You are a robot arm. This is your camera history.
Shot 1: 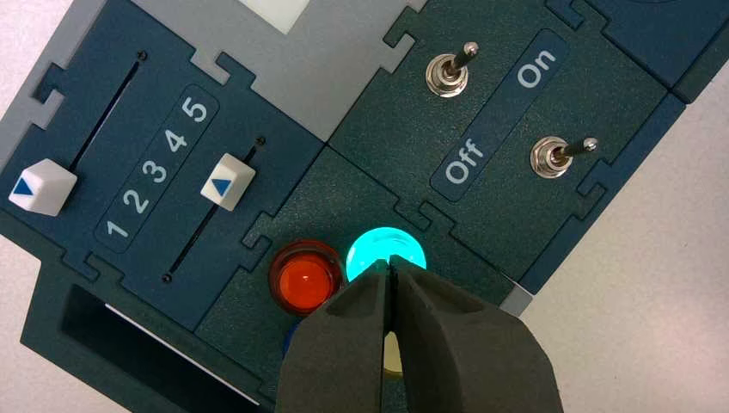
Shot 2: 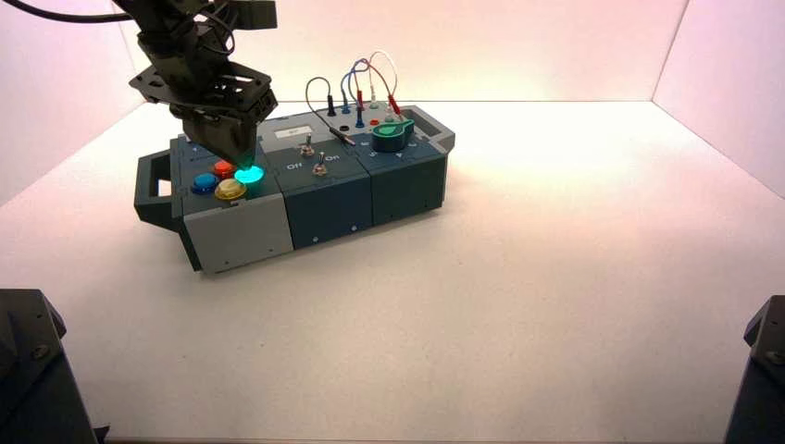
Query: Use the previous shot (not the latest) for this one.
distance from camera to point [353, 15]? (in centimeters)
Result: 14.5 cm
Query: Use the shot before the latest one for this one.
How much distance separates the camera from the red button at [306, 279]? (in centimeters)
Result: 15.2 cm
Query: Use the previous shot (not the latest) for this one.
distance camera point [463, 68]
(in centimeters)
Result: 14.3 cm
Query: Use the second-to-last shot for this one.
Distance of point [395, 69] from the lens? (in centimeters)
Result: 14.8 cm
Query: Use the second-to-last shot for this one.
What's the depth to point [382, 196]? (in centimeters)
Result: 15.4 cm
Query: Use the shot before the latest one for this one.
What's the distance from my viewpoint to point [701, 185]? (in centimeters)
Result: 23.4 cm
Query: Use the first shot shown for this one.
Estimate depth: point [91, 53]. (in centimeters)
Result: 14.5 cm
